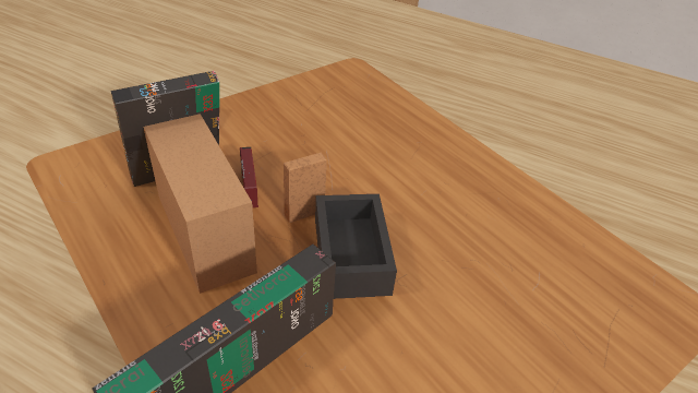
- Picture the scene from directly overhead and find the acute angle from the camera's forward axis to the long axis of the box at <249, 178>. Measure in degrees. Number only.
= 15
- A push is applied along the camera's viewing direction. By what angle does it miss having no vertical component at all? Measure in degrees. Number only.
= 42
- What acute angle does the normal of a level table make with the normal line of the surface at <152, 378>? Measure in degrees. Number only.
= 0
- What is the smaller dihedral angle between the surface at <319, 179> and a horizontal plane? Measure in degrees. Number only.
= 90
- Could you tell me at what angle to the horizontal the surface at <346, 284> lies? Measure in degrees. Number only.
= 90
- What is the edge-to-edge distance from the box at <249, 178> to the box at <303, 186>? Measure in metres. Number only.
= 0.022
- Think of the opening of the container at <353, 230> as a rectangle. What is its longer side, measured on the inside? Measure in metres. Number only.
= 0.062
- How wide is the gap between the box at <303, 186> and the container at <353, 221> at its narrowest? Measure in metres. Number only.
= 0.005
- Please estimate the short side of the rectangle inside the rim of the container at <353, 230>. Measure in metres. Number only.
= 0.035
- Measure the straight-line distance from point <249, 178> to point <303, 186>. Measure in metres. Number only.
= 0.048
